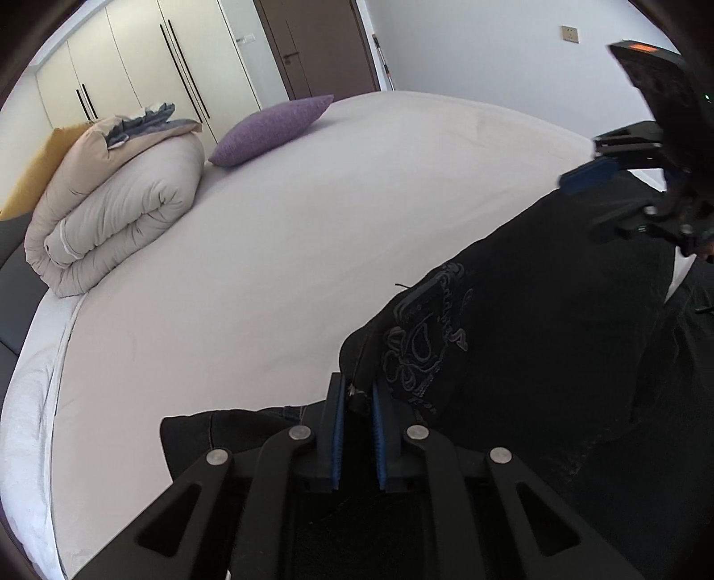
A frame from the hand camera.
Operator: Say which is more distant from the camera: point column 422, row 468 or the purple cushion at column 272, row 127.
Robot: The purple cushion at column 272, row 127.
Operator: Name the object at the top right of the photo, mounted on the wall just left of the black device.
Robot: It is a wall outlet or switch plate.
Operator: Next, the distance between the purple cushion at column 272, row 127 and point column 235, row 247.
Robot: 53.6 cm.
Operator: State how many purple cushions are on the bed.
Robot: There is one purple cushion on the bed.
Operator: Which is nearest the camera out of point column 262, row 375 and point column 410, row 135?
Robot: Point column 262, row 375.
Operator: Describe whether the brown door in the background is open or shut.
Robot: The brown door is shut.
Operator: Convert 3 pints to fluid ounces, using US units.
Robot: Three US pints is 48 US fluid ounces.
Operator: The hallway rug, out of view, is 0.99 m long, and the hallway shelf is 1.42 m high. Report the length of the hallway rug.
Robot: The hallway rug is 0.99 m long.
